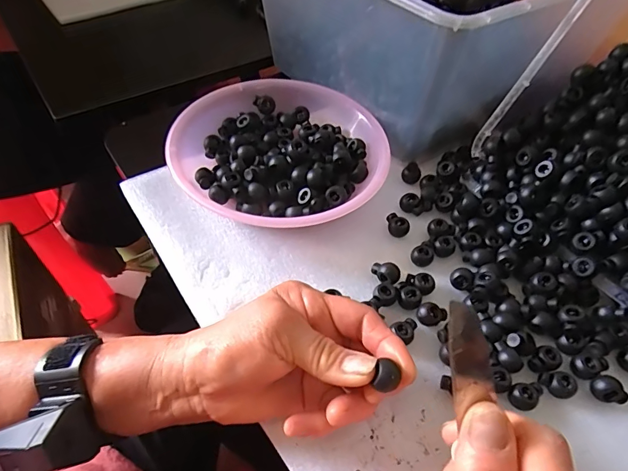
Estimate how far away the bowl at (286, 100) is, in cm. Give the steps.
Edge pixels: (165, 153), (390, 153)
True size ≈ 21.0 cm
Size in the image = 390 − 165 = 225 px
Focal length ≈ 420 px
Depth = focal length × true size ÷ size in the image = 420 × 21.0 ÷ 225 = 39.2 cm
